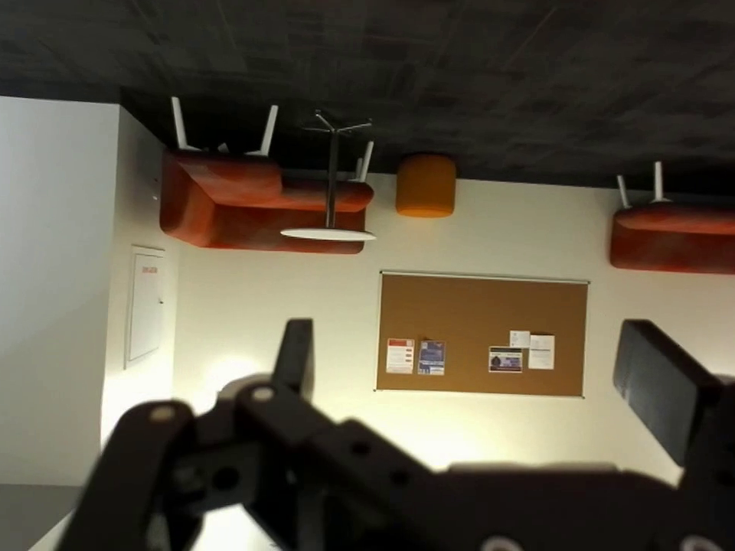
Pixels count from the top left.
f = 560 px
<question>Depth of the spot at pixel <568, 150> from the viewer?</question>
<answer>about 392.3cm</answer>
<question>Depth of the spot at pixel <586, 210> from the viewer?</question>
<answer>about 479.9cm</answer>
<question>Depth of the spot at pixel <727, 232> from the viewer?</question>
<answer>about 428.0cm</answer>
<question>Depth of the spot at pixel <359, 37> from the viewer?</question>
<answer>about 232.6cm</answer>
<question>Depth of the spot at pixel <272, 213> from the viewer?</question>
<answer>about 435.5cm</answer>
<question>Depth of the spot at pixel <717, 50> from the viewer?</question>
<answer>about 227.7cm</answer>
